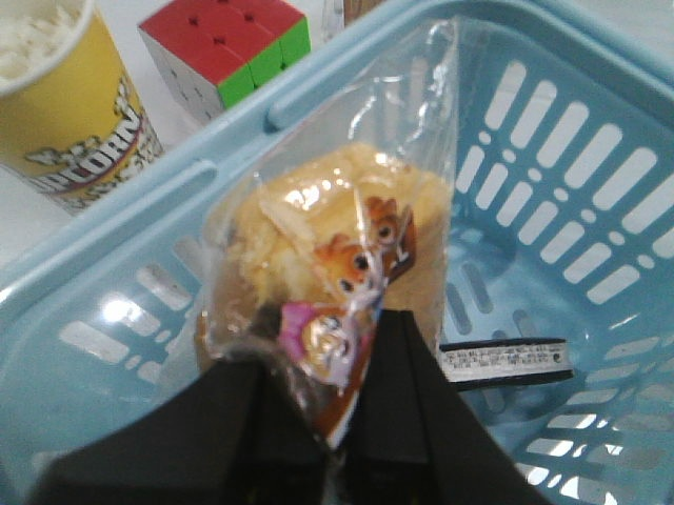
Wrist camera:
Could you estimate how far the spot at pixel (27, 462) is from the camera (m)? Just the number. 0.188
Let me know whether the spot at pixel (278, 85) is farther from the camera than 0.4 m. no
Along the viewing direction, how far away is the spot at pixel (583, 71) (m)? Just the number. 0.239
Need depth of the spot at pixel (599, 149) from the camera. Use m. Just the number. 0.259
